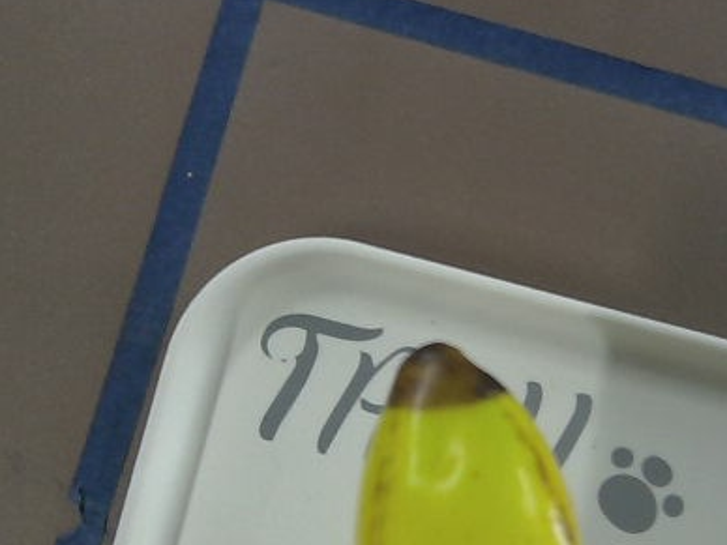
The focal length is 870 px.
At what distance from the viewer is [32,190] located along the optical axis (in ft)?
0.694

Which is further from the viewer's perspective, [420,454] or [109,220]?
[109,220]

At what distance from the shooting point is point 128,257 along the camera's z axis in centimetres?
20.9

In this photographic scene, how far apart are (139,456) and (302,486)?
3.6cm

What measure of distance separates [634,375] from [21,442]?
0.142m

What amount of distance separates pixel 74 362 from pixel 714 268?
6.00 inches

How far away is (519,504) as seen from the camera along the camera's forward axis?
4.88 inches

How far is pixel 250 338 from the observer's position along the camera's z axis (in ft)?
0.662

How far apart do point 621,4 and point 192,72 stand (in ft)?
0.347

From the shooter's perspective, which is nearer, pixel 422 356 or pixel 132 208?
pixel 422 356

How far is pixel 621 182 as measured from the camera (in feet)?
0.681

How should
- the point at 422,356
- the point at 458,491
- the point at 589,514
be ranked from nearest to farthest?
the point at 458,491, the point at 422,356, the point at 589,514

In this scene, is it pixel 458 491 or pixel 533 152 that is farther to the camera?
pixel 533 152

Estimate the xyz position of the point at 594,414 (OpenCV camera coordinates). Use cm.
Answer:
(5.4, 3.3, 19.8)

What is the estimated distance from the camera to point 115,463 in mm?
202

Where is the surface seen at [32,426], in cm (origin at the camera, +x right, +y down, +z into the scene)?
(-7.6, 3.5, 20.4)

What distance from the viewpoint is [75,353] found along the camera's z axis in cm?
20.6

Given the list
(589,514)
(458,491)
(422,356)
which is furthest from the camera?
(589,514)

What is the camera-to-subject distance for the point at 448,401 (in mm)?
136

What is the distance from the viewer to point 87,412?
20.4 centimetres

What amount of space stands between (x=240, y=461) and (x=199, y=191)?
64mm

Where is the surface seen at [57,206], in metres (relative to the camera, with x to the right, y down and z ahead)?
(-0.072, -0.015, 0.211)

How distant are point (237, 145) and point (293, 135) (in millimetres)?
14
